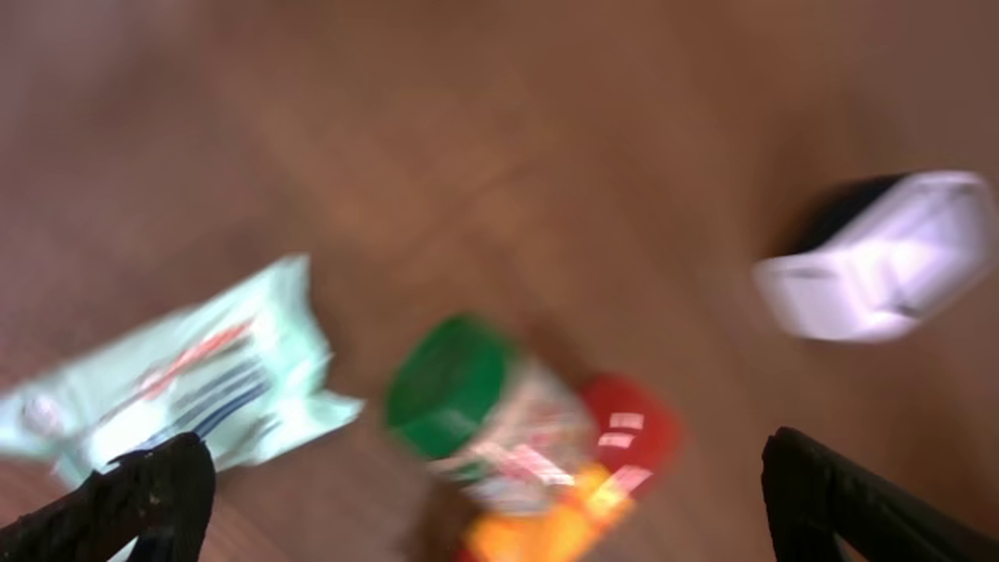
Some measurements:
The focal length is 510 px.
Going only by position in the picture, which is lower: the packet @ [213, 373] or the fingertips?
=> the fingertips
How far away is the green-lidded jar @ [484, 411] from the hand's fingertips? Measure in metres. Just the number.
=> 0.11
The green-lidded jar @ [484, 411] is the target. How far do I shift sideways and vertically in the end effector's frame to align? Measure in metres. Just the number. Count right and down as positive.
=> [-0.01, 0.06]
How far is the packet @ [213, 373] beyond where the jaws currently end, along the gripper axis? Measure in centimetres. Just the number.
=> 9
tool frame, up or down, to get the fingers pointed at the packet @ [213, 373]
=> down
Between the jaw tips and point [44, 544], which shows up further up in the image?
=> the jaw tips
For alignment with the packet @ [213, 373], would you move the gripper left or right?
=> left
